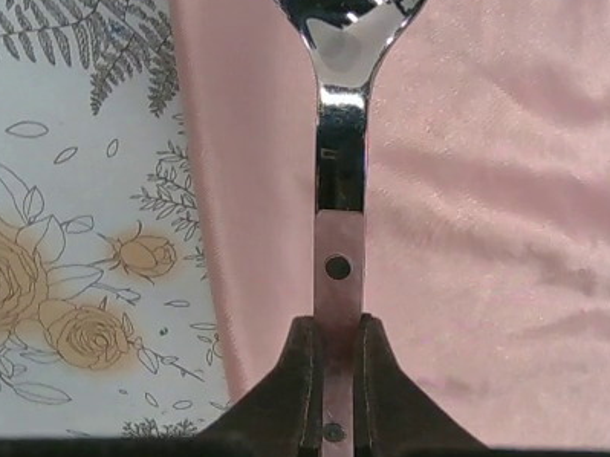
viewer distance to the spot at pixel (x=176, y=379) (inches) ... 9.3
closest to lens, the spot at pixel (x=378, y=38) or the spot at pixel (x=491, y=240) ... spot at pixel (x=378, y=38)
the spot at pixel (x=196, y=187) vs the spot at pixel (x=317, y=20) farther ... spot at pixel (x=196, y=187)
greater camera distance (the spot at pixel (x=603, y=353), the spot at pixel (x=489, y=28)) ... spot at pixel (x=603, y=353)
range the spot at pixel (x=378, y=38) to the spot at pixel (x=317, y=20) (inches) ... 0.5
